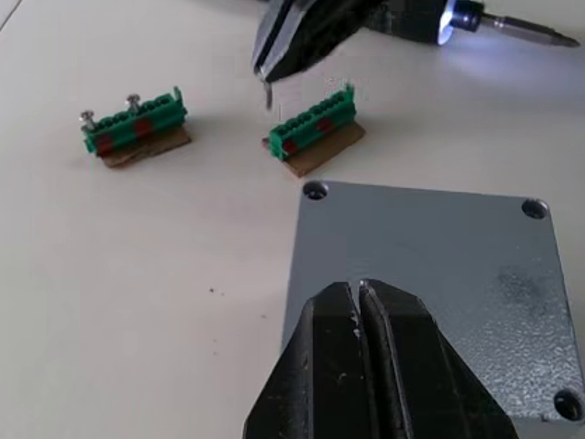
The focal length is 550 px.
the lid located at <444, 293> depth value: 151 mm
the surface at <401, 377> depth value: 65 mm
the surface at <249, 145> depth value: 271 mm
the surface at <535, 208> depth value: 179 mm
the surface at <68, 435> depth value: 183 mm
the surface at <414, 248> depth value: 161 mm
